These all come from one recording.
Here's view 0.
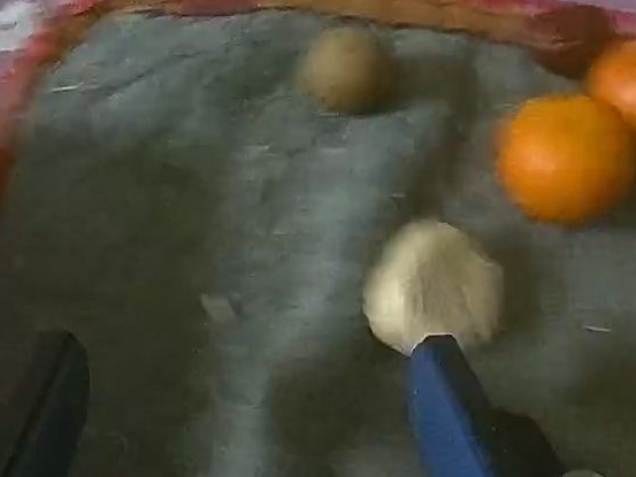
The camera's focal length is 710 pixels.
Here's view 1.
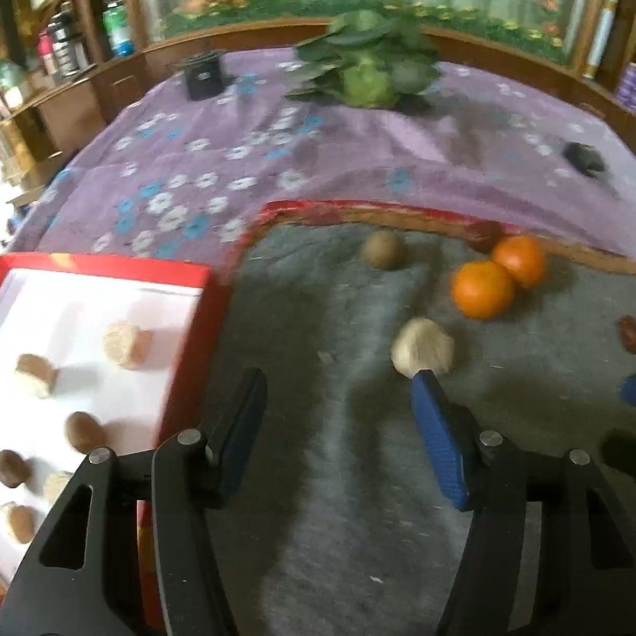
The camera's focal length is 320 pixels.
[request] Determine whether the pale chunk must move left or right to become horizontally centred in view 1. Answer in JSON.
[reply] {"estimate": "left"}
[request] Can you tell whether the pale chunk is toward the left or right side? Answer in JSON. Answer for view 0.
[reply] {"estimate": "right"}
